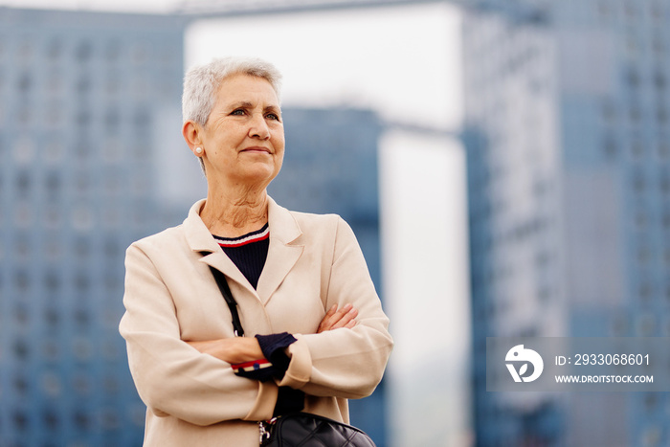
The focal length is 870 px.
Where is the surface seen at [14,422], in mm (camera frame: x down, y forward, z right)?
(15043, 65375, -24191)

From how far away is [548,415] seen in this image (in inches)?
2687

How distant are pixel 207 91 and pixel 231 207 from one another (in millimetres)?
395

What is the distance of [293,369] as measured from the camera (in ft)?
8.15

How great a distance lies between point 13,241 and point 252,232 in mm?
69295

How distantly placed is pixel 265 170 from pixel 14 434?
68546mm

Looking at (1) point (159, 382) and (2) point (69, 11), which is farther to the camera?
(2) point (69, 11)

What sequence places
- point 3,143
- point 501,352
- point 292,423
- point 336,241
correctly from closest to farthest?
point 292,423, point 336,241, point 501,352, point 3,143

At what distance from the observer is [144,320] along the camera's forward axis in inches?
105

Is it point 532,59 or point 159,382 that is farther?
point 532,59

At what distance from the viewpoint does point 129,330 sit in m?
2.66

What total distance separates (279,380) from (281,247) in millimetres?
483

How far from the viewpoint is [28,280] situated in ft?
218

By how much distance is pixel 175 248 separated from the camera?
2.84 m

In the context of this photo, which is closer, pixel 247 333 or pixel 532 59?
pixel 247 333

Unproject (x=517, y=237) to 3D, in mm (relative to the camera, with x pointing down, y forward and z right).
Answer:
(1246, 75062, 15818)

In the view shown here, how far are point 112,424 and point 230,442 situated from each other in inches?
2715

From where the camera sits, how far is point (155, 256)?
2.81 m

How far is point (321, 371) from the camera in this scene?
2.55m

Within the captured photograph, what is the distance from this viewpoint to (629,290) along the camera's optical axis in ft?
212

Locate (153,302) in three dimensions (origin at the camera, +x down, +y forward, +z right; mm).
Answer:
(248, 2703, -567)

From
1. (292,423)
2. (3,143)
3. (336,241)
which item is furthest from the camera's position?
(3,143)

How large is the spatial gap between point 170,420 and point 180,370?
22 cm
